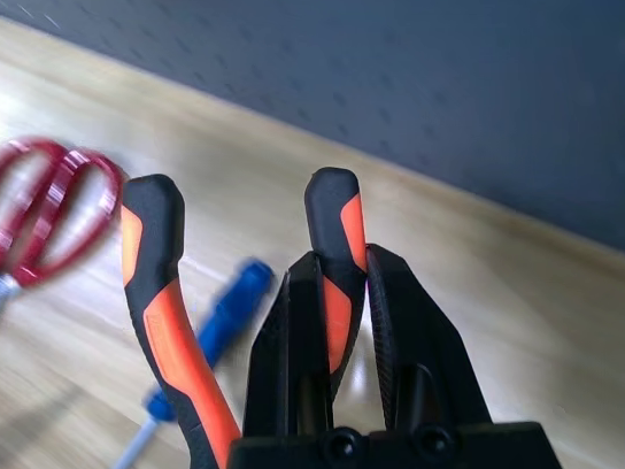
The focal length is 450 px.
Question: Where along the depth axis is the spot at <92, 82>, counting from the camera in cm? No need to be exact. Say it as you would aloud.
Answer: twenty-nine centimetres

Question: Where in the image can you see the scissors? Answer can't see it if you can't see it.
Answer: <25, 209>

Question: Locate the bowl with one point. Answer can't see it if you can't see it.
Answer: can't see it

